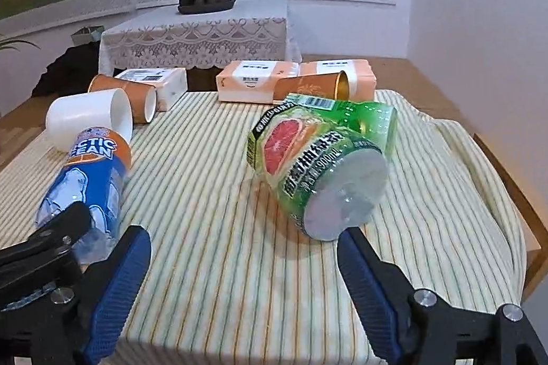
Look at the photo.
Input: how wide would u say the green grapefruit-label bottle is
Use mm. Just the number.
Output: 73
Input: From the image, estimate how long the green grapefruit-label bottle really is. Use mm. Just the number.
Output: 121
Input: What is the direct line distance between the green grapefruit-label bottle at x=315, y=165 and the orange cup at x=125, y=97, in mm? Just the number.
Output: 284
